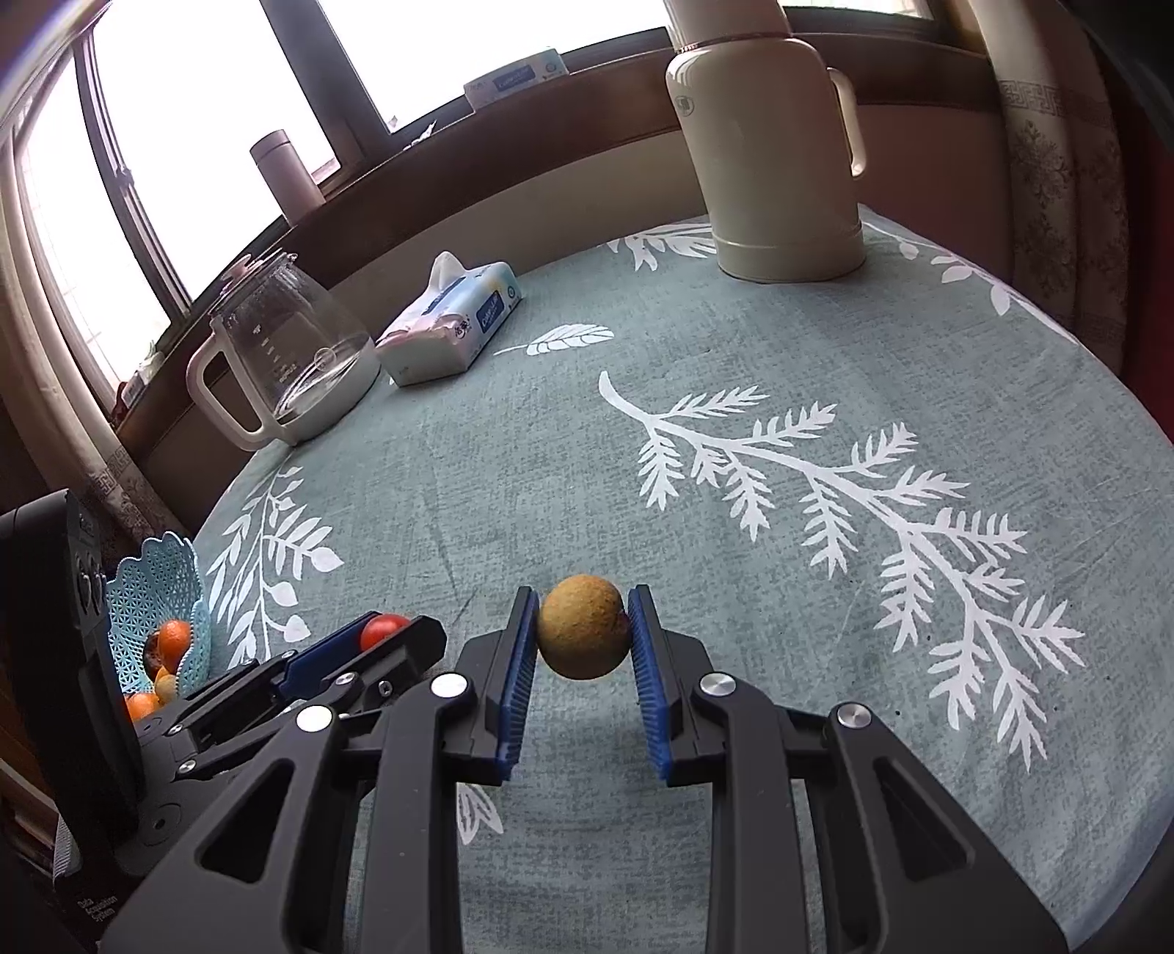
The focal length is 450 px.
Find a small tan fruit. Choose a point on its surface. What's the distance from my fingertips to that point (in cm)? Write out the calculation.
Where the fingertips would meet: at (587, 609), depth: about 12.9 cm
Small tan fruit: at (585, 637), depth: about 10.8 cm
Forward = object depth - fingertip depth = 10.8 - 12.9 = -2.1 cm
Right of the fingertips: about -0.1 cm
Down from the fingertips: about 0.1 cm
Distance = sqrt(forward^2 + right^2 + down^2) = sqrt((-2.1)^2 + (-0.1)^2 + 0.1^2) = 2.1 cm
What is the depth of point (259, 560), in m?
0.287
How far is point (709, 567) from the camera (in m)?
0.153
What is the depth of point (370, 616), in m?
0.172
